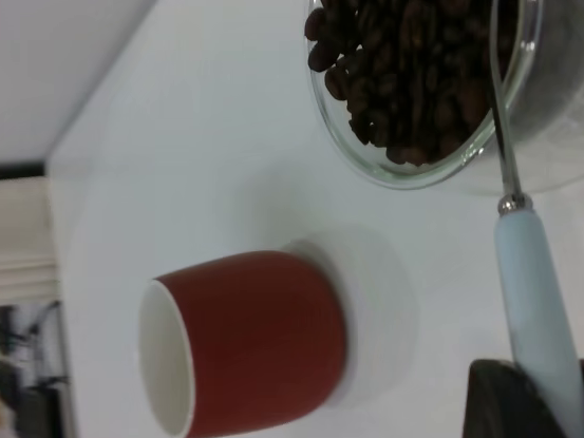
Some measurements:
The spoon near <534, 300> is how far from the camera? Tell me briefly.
It's 0.121 m away.
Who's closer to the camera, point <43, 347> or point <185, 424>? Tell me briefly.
Point <185, 424> is nearer the lens.
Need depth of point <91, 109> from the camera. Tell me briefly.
Roughly 0.688 m.
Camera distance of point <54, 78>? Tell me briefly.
Looks like 0.634 m.
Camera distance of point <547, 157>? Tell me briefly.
0.228 m or so.
